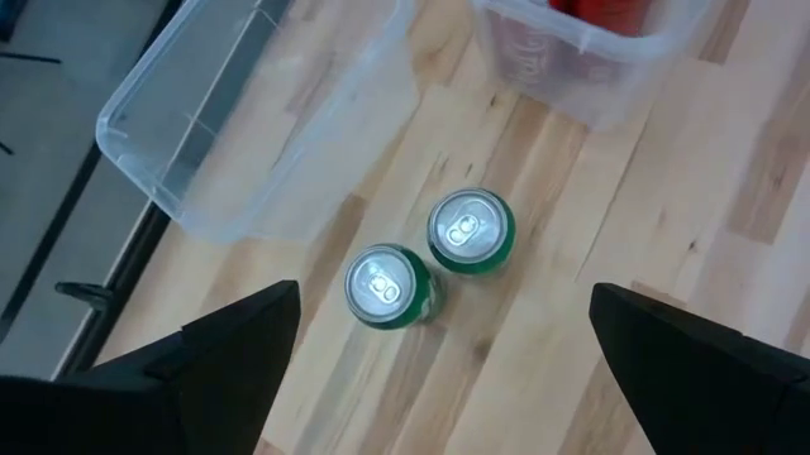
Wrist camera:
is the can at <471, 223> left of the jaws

no

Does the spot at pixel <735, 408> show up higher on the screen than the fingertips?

no

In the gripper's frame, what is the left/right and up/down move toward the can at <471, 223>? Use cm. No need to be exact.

right: 3 and down: 4

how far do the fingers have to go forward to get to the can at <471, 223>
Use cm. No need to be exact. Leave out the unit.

18

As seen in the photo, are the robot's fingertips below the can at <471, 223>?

yes

